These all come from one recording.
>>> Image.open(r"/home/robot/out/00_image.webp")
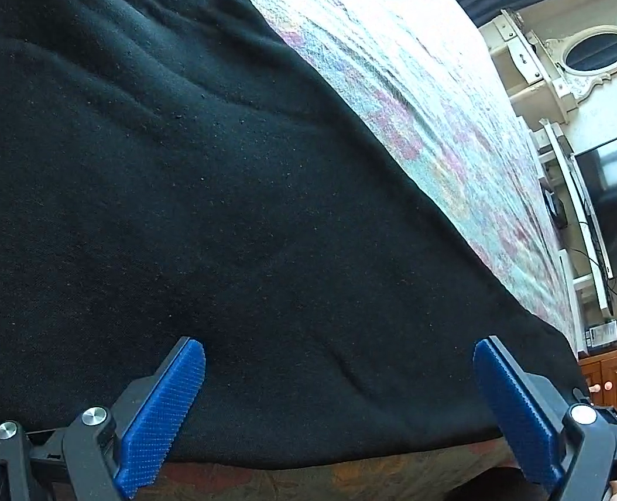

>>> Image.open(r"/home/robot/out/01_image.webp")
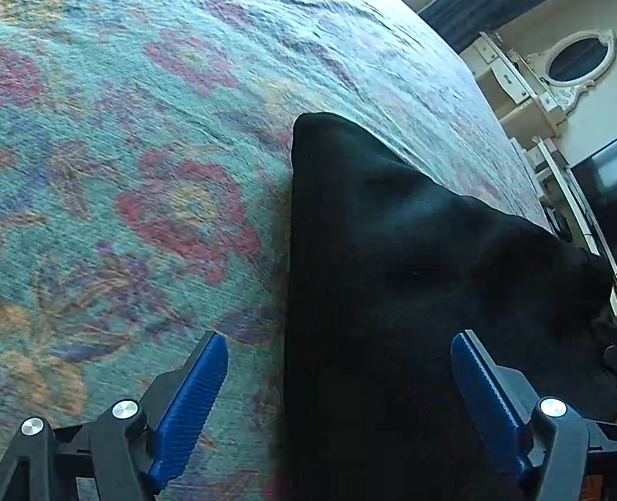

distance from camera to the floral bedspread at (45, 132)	131mm
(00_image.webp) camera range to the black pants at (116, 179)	127mm
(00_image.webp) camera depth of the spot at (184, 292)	138mm
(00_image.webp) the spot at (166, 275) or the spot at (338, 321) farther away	The spot at (338, 321)
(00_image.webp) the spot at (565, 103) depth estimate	1903mm
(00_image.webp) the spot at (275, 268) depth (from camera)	173mm
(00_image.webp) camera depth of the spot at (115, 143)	129mm
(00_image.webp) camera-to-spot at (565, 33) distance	2042mm
